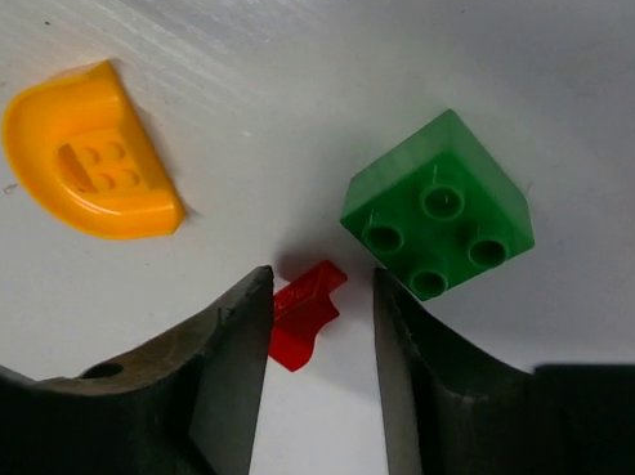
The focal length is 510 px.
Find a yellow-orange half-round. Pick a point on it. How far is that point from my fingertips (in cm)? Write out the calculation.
Where the fingertips would meet: pixel (322, 279), depth ≈ 14.9 cm
Yellow-orange half-round: pixel (92, 167), depth ≈ 13.4 cm
Ahead = object depth − fingertip depth = 13.4 − 14.9 = -1.5 cm
Right of the fingertips ≈ -6.1 cm
Down from the fingertips ≈ -3.1 cm
Straight-line distance = √(ahead² + right² + down²) = √((-1.5)² + (-6.1)² + (-3.1)²) = 7.0 cm
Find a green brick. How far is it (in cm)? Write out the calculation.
Location: (439, 223)
Edges: (386, 153), (484, 271)
Size in pixels = √((484 − 386)² + (271 − 153)²) = 153 px
Real size ≈ 3.6 cm
Distance from the camera = focal length × real size / size in pixels = 510 × 3.6 / 153 = 12.0 cm
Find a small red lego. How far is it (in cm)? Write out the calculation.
Location: (304, 316)
Edges: (272, 358), (332, 265)
Size in pixels = √((332 − 272)² + (358 − 265)²) = 111 px
Real size ≈ 3.3 cm
Distance from the camera = focal length × real size / size in pixels = 510 × 3.3 / 111 = 15.2 cm
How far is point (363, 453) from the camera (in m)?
0.209
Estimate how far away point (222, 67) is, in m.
0.120
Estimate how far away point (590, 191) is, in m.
0.121
